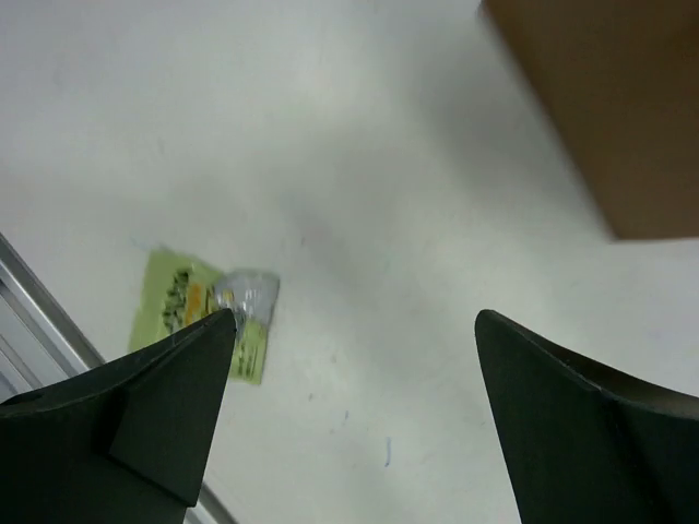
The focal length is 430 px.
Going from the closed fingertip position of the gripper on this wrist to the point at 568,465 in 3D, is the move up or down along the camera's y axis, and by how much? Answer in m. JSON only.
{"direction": "down", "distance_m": 0.021}

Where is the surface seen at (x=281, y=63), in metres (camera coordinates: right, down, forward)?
(-0.063, -0.169, 0.352)

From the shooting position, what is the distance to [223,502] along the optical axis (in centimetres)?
35.9

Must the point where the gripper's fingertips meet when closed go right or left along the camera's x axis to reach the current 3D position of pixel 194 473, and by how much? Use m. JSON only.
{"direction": "left", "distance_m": 0.042}

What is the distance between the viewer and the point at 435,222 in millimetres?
351

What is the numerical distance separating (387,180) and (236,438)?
0.248 meters

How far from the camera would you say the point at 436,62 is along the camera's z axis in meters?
0.349

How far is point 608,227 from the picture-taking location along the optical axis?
13.45 inches

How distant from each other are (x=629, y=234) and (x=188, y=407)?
1.080ft

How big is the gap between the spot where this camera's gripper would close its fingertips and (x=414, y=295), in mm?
208

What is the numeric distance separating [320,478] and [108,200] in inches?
11.53

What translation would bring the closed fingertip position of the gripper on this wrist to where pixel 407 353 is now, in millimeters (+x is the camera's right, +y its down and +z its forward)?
(42, 51, 203)

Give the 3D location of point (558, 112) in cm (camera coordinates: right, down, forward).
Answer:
(15.4, -12.0, 32.7)

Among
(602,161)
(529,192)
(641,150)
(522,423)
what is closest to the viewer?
(522,423)

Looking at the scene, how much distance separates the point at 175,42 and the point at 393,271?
0.263 metres

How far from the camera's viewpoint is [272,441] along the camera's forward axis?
1.170ft

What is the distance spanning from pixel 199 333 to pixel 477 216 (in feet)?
0.915

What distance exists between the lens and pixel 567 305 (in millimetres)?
349

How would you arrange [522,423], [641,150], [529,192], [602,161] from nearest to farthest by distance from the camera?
[522,423], [641,150], [602,161], [529,192]

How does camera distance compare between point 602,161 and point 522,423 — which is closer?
point 522,423

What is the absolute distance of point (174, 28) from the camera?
0.354 metres

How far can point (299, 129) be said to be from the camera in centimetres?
35.2

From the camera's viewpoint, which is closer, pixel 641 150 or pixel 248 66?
pixel 641 150

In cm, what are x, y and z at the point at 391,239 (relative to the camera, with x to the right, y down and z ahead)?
(2.7, -2.4, 35.2)

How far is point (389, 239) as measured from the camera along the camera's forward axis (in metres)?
0.352

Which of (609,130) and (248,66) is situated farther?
(248,66)

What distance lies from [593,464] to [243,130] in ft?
1.129
